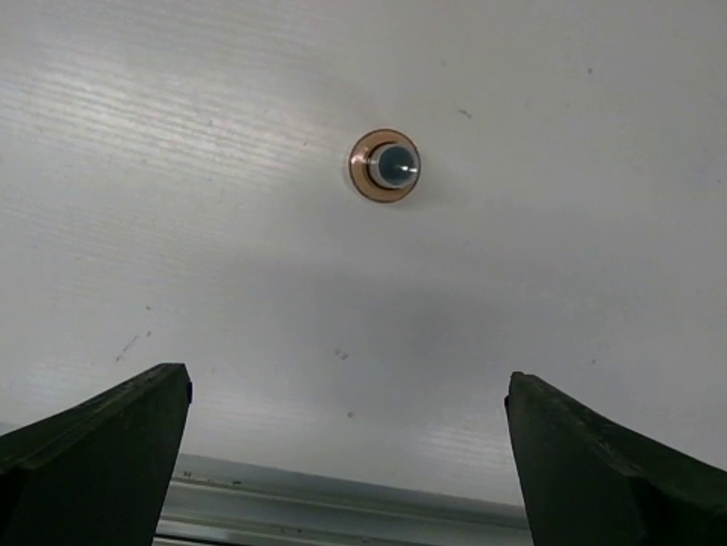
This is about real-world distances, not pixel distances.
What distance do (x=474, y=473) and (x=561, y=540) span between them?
0.300 meters

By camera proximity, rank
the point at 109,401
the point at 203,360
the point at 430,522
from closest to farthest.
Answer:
the point at 109,401, the point at 203,360, the point at 430,522

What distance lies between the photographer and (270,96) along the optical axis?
34.0 cm

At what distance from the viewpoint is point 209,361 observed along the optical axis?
36.0cm

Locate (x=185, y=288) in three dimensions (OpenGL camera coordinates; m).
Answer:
(-0.105, -0.010, -0.352)

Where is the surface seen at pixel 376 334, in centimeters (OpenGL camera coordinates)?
(0.8, -3.8, -36.7)

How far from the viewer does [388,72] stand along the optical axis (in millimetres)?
344

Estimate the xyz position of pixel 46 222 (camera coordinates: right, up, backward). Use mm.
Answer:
(-180, 28, -339)

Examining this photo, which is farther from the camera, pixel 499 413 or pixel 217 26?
pixel 499 413

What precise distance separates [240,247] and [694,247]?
285mm

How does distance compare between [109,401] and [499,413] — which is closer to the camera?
[109,401]

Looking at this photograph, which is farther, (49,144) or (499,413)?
(499,413)

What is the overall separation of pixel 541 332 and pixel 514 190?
0.092 metres

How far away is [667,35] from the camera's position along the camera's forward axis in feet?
1.166

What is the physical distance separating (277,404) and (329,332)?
0.056 meters

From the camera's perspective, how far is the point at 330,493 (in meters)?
0.383

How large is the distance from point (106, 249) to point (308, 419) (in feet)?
0.515

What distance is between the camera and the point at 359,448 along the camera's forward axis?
0.378 meters

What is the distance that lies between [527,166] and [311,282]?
0.147 m

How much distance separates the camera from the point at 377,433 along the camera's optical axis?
1.238ft

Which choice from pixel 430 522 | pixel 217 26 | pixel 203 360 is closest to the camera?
pixel 217 26

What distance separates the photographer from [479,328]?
1.222 ft

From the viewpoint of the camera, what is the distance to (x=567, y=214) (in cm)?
36.7
